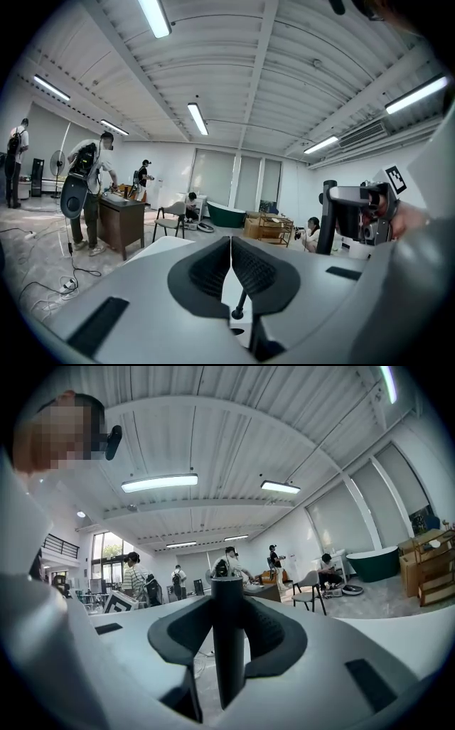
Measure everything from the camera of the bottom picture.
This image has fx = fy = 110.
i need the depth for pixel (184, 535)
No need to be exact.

It's 412 centimeters away.

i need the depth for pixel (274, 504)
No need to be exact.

It's 309 centimeters away.

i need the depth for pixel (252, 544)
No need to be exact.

It's 650 centimeters away.

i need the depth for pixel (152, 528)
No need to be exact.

It's 311 centimeters away.

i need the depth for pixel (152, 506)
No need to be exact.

It's 204 centimeters away.

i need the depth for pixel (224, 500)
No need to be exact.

It's 259 centimeters away.

